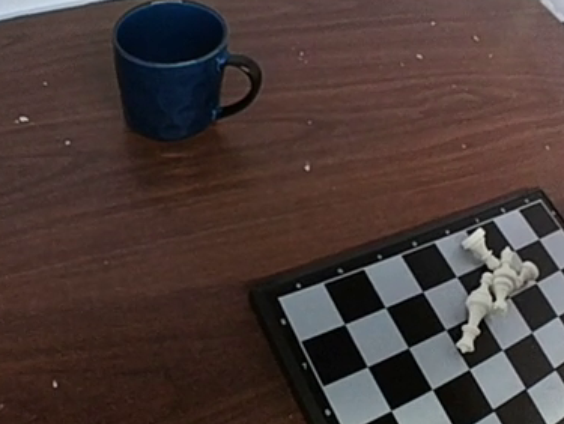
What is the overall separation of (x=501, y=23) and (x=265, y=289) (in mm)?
532

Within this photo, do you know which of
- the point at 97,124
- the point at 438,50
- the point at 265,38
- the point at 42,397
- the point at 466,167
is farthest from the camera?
the point at 438,50

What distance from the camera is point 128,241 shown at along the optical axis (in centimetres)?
34.9

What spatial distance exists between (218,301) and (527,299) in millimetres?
225

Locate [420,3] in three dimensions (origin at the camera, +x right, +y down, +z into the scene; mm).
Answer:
(181, -275, 613)

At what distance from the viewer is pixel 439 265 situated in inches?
13.90

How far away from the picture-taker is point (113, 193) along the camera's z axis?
0.37 meters

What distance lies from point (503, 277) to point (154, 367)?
244mm

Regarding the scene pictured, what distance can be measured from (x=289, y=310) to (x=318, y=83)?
0.25m

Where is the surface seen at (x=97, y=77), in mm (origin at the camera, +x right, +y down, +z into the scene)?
(-175, -125, 444)

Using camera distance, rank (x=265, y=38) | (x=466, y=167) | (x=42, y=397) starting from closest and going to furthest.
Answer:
(x=42, y=397)
(x=466, y=167)
(x=265, y=38)

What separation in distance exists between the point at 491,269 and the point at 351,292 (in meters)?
0.11

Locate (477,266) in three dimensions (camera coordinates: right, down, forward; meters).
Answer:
(0.145, 0.041, 0.357)

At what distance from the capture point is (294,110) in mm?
450

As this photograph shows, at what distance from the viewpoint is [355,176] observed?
41.4 centimetres

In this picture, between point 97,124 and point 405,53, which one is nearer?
point 97,124

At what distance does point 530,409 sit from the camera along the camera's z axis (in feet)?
0.96

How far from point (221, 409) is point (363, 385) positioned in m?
0.09

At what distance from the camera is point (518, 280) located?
33.3 centimetres

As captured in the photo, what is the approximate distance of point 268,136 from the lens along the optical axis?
42.7cm

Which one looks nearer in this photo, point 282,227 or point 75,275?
point 75,275

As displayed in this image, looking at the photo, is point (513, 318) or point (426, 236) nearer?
point (513, 318)

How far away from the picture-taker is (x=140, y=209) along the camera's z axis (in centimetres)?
36.6
